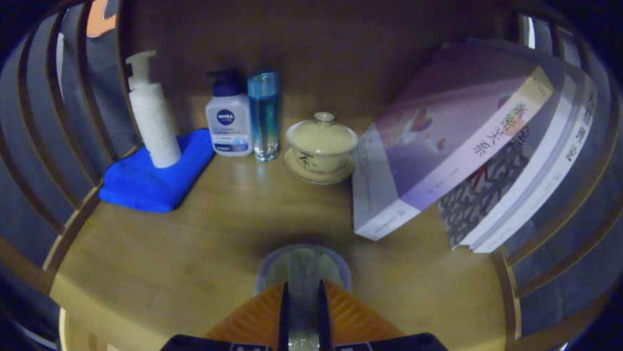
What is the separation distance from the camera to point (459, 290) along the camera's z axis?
170 mm

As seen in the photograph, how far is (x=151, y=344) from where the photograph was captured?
0.104 meters

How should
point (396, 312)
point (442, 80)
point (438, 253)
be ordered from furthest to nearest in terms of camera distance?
point (438, 253) > point (442, 80) > point (396, 312)

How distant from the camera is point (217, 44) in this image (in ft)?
0.741

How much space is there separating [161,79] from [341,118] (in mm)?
268

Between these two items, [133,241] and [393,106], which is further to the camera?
[393,106]

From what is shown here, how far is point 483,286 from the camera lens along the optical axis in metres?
0.171

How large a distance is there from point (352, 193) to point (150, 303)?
25.5cm

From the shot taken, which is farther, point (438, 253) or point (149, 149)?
point (149, 149)

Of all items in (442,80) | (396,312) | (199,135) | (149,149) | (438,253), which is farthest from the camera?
(199,135)

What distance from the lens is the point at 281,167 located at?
0.302 m

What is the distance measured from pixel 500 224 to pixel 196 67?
1.341 feet

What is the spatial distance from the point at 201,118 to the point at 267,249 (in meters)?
0.240

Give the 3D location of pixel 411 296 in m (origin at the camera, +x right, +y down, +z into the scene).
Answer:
(0.093, 0.122, 0.168)

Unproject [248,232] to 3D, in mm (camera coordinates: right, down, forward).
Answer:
(-63, 64, 218)

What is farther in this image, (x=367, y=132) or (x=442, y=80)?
(x=367, y=132)

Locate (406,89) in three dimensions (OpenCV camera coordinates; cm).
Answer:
(11.3, -11.9, 24.3)

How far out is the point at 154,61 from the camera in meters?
0.233

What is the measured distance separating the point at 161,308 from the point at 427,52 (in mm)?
409

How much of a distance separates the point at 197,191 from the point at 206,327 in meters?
0.178

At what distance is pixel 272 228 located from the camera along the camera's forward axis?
0.223m

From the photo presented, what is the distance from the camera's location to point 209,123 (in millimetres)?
273

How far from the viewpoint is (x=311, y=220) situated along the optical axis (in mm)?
236
